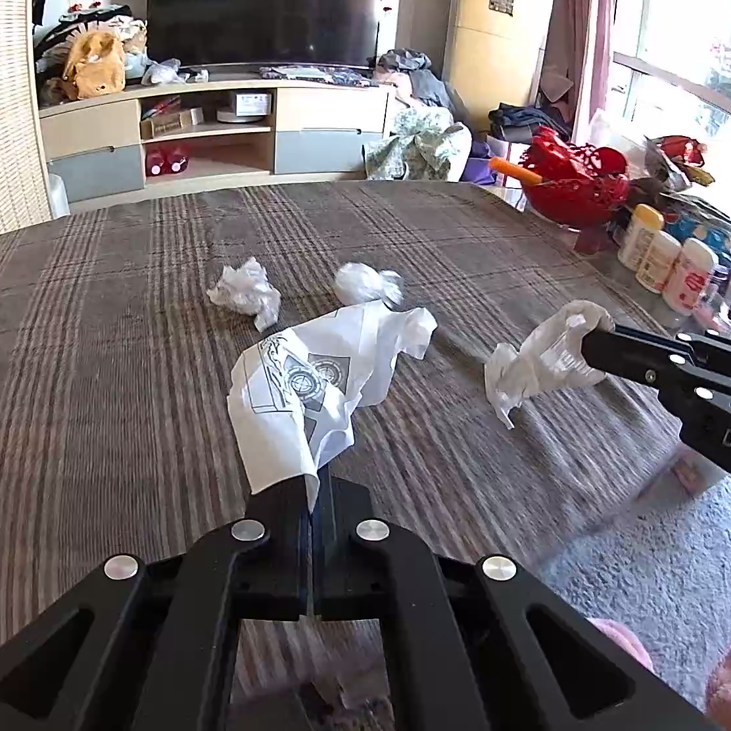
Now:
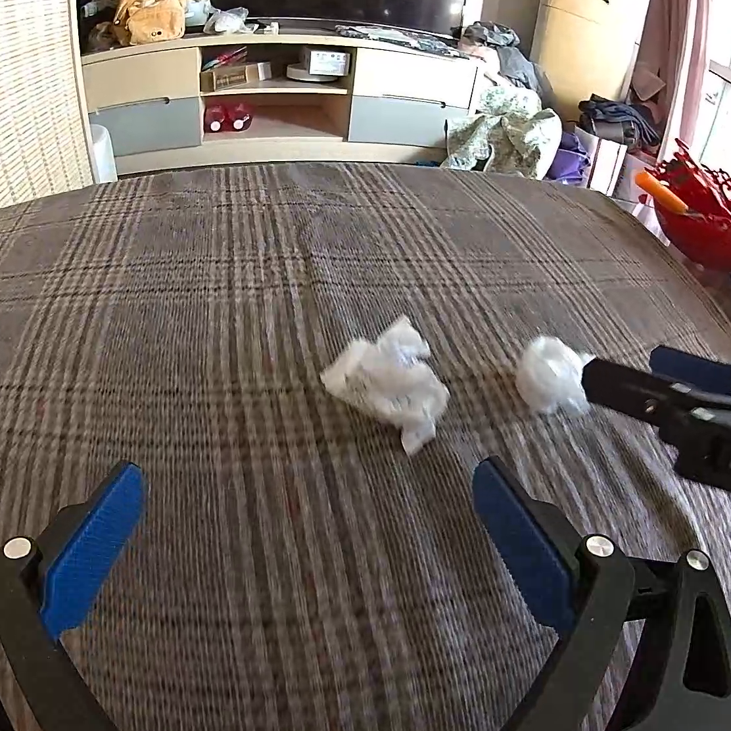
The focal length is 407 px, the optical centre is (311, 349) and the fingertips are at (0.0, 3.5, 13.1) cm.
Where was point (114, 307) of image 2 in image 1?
[89, 282]
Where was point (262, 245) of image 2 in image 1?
[182, 242]
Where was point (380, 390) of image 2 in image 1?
[237, 291]
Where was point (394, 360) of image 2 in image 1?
[245, 276]
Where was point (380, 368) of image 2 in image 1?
[236, 280]
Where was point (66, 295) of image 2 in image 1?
[56, 280]
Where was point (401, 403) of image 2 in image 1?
[248, 297]
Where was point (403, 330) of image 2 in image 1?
[252, 264]
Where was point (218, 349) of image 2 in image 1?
[153, 295]
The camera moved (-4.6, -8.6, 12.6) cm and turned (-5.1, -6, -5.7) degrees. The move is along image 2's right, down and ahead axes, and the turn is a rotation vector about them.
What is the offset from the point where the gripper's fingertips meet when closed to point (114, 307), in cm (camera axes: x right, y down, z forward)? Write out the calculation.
In image 1: (89, 282)
Lens distortion: too large to triangulate
Estimated depth ≈ 22.0 cm
Right of the camera ≈ -11.7 cm
Down from the camera ≈ -2.5 cm
Offset = (right, down, depth) − fingertips = (-11.7, -2.5, 22.0) − (0.0, 3.5, 13.1) = (-11.7, -6.0, 8.9) cm
Between the fingers? no
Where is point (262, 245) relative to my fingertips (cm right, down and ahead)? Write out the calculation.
In image 1: (182, 242)
Lens distortion: too large to triangulate
Estimated depth ≈ 26.9 cm
Right of the camera ≈ -3.3 cm
Down from the camera ≈ -7.1 cm
Offset = (right, down, depth) − fingertips = (-3.3, -7.1, 26.9) − (0.0, 3.5, 13.1) = (-3.3, -10.6, 13.8) cm
Between the fingers? no
